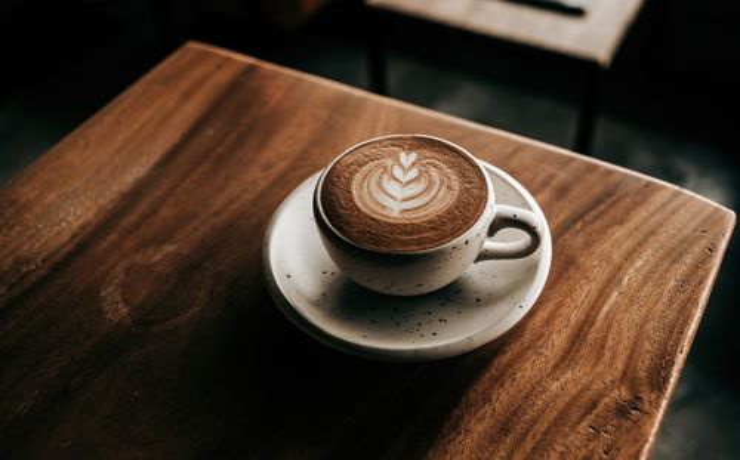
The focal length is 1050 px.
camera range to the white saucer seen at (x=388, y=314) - 55.6 cm
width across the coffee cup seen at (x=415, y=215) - 8.4 cm
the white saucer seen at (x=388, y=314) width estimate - 14.4 cm
